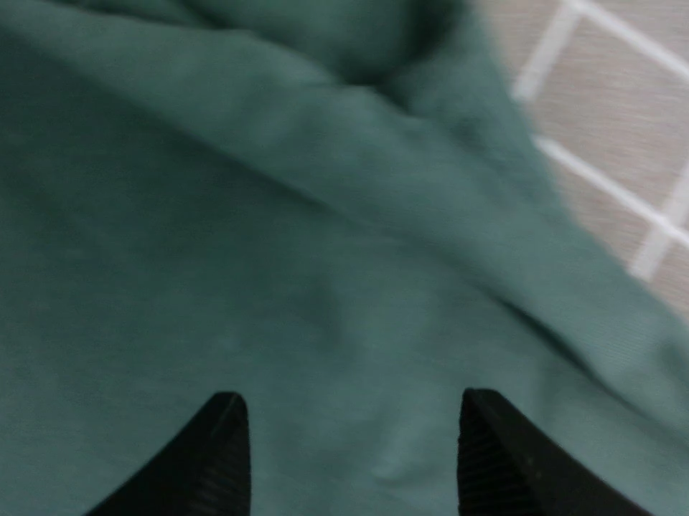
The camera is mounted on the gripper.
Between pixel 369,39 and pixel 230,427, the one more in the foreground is pixel 230,427.
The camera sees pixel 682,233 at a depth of 185 millimetres.
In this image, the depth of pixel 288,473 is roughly 180 millimetres.
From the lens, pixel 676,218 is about 185 millimetres away.
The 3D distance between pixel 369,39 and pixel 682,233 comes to 103 millimetres.
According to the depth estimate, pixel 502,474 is 94 millimetres from the camera.
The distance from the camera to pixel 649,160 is 186 millimetres.
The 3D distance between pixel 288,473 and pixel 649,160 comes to 134 millimetres.
